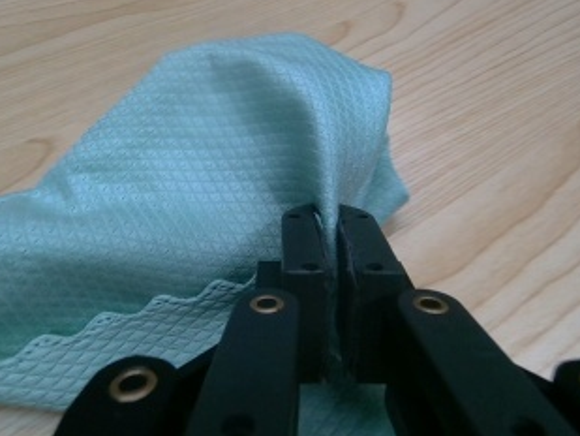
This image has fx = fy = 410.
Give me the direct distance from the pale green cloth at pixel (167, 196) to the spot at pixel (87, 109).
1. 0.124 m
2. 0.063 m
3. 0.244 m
2
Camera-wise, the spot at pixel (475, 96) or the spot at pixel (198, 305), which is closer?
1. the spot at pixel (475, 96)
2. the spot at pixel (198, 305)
2
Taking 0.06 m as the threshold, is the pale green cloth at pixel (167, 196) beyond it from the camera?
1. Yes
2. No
1
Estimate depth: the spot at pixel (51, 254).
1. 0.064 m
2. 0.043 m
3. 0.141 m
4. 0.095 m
4
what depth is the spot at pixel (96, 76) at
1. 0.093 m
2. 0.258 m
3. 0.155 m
3
